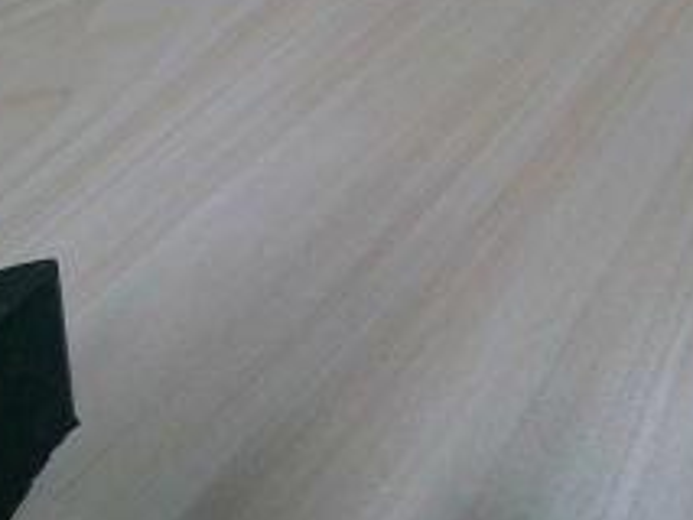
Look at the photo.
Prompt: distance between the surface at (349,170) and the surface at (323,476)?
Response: 7.4 cm

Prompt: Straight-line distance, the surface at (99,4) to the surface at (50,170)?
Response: 6.0 cm

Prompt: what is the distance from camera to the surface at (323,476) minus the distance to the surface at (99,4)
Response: -6.2 cm

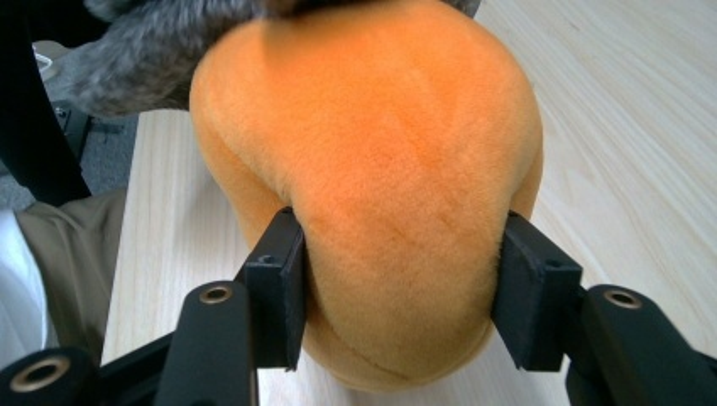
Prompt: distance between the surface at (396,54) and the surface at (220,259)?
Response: 13.5 cm

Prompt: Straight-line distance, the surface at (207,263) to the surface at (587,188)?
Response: 20.9 cm

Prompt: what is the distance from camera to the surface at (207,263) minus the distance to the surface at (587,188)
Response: -2.8 cm

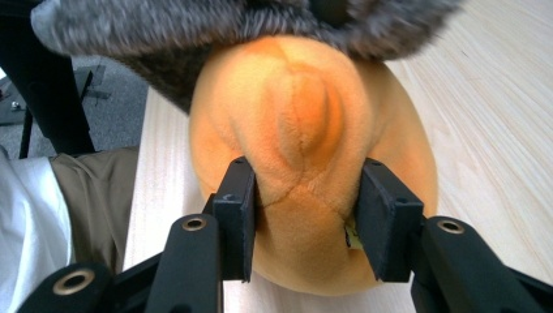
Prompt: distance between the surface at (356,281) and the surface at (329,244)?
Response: 2.0 cm

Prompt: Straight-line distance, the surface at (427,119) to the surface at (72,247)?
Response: 33.9 cm

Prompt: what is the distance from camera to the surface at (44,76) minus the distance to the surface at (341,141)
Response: 27.3 cm

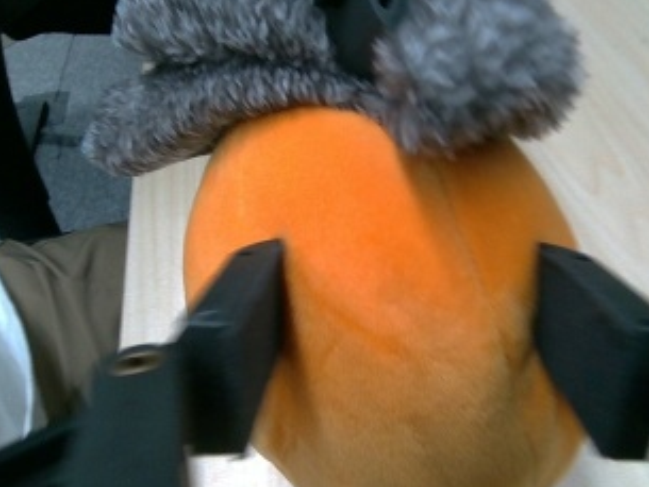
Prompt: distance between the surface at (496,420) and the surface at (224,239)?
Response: 6.5 cm

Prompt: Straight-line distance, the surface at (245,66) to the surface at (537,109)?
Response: 7.8 cm

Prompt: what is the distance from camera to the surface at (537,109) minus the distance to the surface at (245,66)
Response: -3.3 cm

